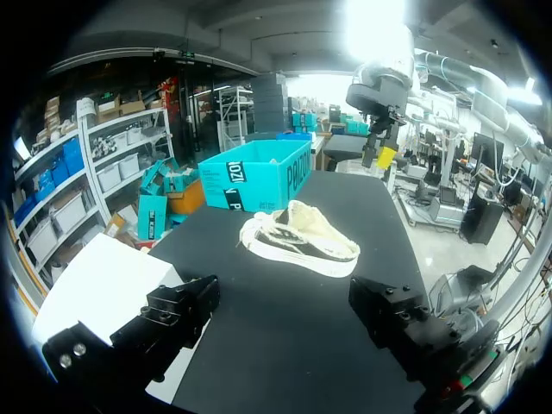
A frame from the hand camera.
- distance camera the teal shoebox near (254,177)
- 48.9 cm
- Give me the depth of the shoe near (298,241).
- 31.8 cm
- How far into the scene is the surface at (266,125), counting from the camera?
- 166.3 cm
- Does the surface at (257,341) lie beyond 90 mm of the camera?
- yes
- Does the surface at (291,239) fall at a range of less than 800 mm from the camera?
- yes
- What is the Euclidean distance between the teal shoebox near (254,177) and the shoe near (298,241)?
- 24.9 cm
